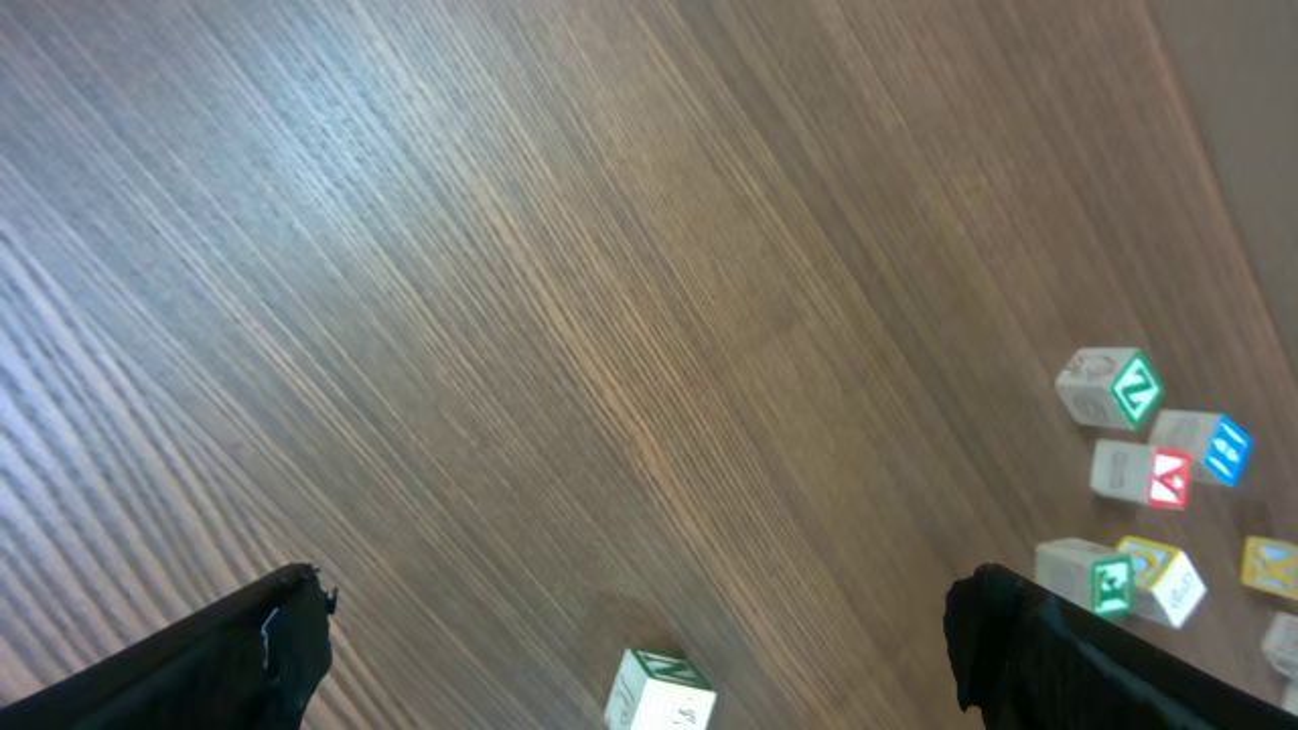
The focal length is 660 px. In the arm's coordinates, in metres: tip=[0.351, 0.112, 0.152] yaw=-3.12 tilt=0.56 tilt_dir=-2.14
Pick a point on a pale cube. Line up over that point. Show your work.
Pale cube: pixel (1169, 585)
Spot straight below the gripper: (504, 453)
Gap right in the picture ≈ 0.326 m
Gap up in the picture ≈ -0.074 m
Picture right, in the arm's axes = (cos(yaw), sin(yaw)) = (cos(-3.12), sin(-3.12)) = (-1.000, -0.022)
Picture up, in the arm's axes = (-sin(yaw), cos(yaw)) = (0.022, -1.000)
Move = gap right * picture right + gap up * picture up = 0.326 * (-1.000, -0.022) + (-0.074) * (0.022, -1.000) = (-0.328, 0.067) m
New position = tip + move = (0.351, 0.112) + (-0.328, 0.067) = (0.023, 0.179) m
Length of the move = sqrt((-0.328)^2 + 0.067^2) = 0.335 m
Lined up before the move (within 0.02 m)? 0.335 >= 0.02, so no
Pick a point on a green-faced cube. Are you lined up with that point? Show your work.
Green-faced cube: pixel (1084, 568)
Spot straight below the gripper: (504, 453)
Gap right in the picture ≈ 0.272 m
Gap up in the picture ≈ -0.062 m
Picture right, in the arm's axes = (cos(yaw), sin(yaw)) = (cos(-3.12), sin(-3.12)) = (-1.000, -0.022)
Picture up, in the arm's axes = (-sin(yaw), cos(yaw)) = (0.022, -1.000)
Move = gap right * picture right + gap up * picture up = 0.272 * (-1.000, -0.022) + (-0.062) * (0.022, -1.000) = (-0.273, 0.056) m
New position = tip + move = (0.351, 0.112) + (-0.273, 0.056) = (0.078, 0.168) m
Length of the move = sqrt((-0.273)^2 + 0.056^2) = 0.279 m
Lined up (within 0.02 m)? 0.279 >= 0.02, so no
